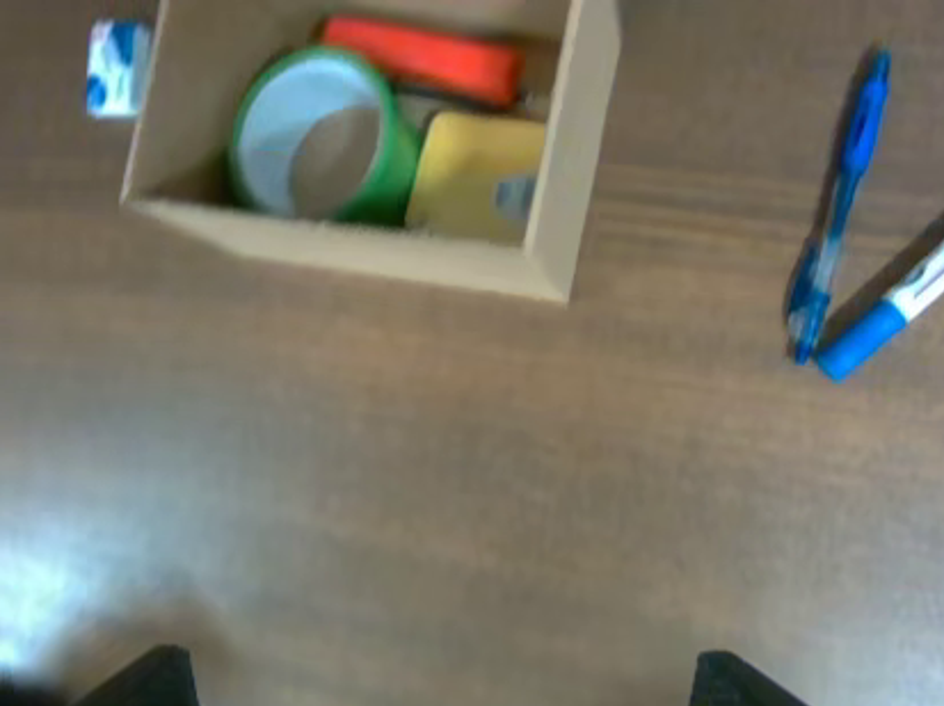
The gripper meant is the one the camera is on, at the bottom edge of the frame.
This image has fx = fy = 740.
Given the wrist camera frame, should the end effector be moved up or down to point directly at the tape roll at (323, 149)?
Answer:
up
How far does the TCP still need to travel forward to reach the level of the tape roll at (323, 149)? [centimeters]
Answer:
36.3 cm
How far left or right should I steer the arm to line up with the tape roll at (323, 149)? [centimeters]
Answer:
left: 7.1 cm
